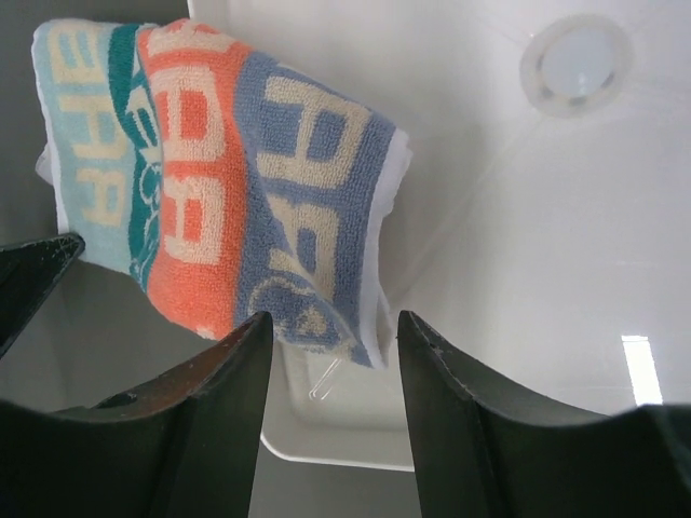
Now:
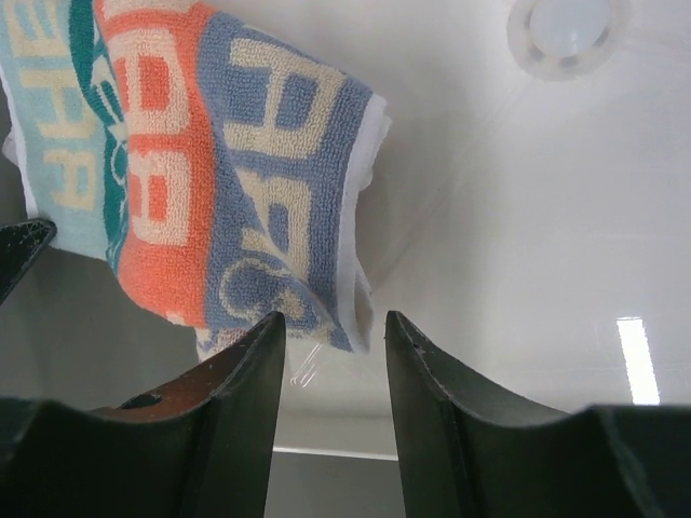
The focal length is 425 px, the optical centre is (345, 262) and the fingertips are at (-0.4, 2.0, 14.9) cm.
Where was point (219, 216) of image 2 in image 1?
[249, 237]
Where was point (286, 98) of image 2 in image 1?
[317, 133]
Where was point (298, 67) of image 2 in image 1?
[328, 104]
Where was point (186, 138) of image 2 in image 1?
[221, 165]
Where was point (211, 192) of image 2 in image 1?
[242, 215]
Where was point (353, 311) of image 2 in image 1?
[374, 329]
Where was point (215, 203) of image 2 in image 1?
[246, 225]
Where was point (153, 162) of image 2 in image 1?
[190, 187]
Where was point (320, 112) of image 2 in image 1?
[348, 146]
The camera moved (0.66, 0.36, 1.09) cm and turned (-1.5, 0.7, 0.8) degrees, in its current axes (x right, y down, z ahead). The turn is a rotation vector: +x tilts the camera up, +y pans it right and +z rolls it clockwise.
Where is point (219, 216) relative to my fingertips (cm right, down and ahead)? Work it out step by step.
Same point in image 1: (249, 237)
Lens distortion: small
Corrected for the turn = (249, 237) rotated by (1.5, -0.7, -0.8) degrees = (243, 227)
Disparity in x = 243 - 219 = 24 px
Pixels from centre = 243 - 345 = -102 px
Depth = (focal length · move right - pixels from centre · move ahead) / disparity = (425 · 0.66 - (-102) · 1.09) / 24 = (280.5 - (-111.18)) / 24 = 391.68 / 24 = 16.3 cm
Right of the camera = (x - centre x) · depth / focal length = (219 - 345) · 16.3 / 425 = -4.8 cm
Down from the camera = (y - centre y) · depth / focal length = (216 - 262) · 16.3 / 425 = -1.8 cm
From the fingertips = (right, down, depth) - fingertips = (-4.8, -1.8, 16.3) - (-0.4, 2.0, 14.9) = (-4.4, -3.8, 1.4) cm
Between the fingers? no
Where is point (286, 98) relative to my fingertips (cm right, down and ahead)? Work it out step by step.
Same point in image 1: (317, 133)
Lens distortion: small
Corrected for the turn = (317, 133) rotated by (1.5, -0.7, -0.8) degrees = (310, 121)
Disparity in x = 310 - 286 = 24 px
Pixels from centre = 310 - 345 = -35 px
Depth = (focal length · move right - pixels from centre · move ahead) / disparity = (425 · 0.66 - (-35) · 1.09) / 24 = (280.5 - (-38.15)) / 24 = 318.65 / 24 = 13.3 cm
Right of the camera = (x - centre x) · depth / focal length = (286 - 345) · 13.3 / 425 = -1.8 cm
Down from the camera = (y - centre y) · depth / focal length = (98 - 262) · 13.3 / 425 = -5.1 cm
From the fingertips = (right, down, depth) - fingertips = (-1.8, -5.1, 13.3) - (-0.4, 2.0, 14.9) = (-1.4, -7.1, -1.6) cm
Between the fingers? no
